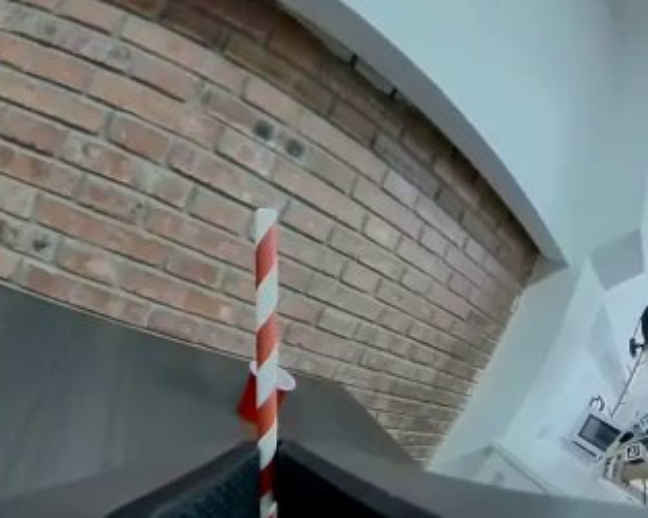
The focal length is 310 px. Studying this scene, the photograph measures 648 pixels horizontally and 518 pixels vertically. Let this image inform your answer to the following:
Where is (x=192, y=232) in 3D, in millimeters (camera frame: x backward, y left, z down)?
(-550, 243, -54)

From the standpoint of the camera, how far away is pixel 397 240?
807 millimetres

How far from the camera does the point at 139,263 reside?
1.664 feet

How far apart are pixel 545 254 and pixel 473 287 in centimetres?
39.5

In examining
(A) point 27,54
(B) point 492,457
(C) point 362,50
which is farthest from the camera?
(B) point 492,457

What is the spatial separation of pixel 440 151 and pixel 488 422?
3.323ft

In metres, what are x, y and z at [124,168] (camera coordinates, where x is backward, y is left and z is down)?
(-0.468, 0.338, -0.167)

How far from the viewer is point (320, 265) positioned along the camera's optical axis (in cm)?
70.6

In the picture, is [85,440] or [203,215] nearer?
[85,440]

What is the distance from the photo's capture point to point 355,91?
66.9 centimetres

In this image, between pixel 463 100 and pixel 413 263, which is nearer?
pixel 463 100

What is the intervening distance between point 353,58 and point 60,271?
732mm

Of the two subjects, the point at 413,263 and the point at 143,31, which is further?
the point at 413,263

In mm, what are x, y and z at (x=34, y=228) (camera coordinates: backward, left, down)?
(-400, 492, -67)

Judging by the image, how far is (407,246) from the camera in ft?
2.73

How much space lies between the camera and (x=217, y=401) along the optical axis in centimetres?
43.7

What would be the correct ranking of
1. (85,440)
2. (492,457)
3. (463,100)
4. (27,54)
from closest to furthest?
(85,440) < (27,54) < (463,100) < (492,457)

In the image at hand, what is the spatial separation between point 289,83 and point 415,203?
42.8 centimetres

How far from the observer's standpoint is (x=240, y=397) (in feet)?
1.59

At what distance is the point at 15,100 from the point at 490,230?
49.46 inches

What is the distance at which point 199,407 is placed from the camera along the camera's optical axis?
15.54 inches

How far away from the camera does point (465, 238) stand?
94.9cm

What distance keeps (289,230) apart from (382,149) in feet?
0.98
